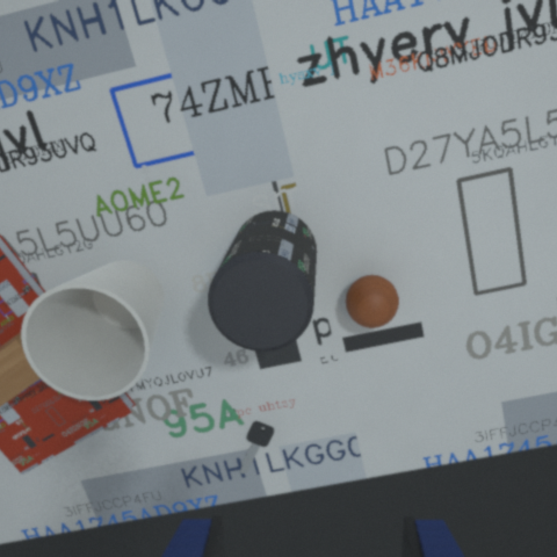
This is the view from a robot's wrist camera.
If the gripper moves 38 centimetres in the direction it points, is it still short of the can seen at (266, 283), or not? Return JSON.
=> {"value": false}
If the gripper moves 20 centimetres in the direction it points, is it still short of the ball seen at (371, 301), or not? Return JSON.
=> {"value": true}
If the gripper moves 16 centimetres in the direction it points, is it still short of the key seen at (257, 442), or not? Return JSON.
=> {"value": true}
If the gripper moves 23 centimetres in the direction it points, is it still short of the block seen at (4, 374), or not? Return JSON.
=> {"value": true}
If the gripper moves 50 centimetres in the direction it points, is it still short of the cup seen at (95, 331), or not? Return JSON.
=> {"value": false}
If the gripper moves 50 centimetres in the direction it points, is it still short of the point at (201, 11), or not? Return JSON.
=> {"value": false}
